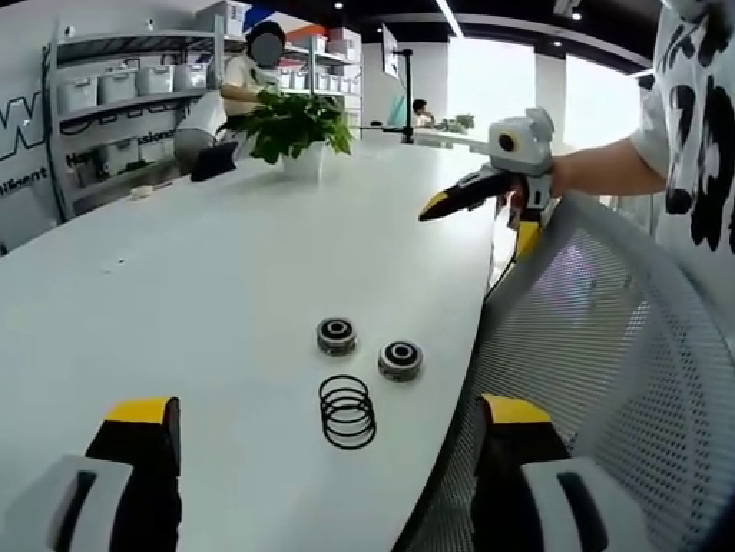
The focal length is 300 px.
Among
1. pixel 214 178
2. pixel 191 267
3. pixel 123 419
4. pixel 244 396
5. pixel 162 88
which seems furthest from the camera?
pixel 162 88

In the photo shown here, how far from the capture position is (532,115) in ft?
0.937

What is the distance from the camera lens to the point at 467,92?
13.347 feet

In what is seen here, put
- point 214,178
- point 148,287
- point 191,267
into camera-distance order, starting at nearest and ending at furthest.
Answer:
point 148,287 → point 191,267 → point 214,178

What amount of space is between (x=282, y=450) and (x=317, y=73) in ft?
12.985

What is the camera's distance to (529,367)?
0.239 m

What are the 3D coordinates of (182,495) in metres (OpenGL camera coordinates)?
(-0.134, -0.170, -0.153)

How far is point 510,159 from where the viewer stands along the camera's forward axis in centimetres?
32.3

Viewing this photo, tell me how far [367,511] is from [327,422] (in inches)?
3.42

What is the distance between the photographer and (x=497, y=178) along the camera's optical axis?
1.151 feet

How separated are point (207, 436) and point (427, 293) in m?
0.315

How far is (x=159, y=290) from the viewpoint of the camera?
380mm

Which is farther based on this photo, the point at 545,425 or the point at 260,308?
the point at 260,308

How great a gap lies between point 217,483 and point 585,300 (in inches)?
13.24

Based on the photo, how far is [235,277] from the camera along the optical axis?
424 mm

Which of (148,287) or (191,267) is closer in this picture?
(148,287)

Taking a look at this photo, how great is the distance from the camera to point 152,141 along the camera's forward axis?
2056 millimetres

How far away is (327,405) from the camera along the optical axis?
9.79 inches

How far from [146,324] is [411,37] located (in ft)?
18.343

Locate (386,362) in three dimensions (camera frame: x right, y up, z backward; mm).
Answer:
(18, -81, -279)

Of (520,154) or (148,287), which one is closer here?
(520,154)

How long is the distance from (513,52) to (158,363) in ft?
18.079

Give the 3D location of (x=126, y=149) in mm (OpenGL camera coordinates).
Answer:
(-1777, 932, -1586)
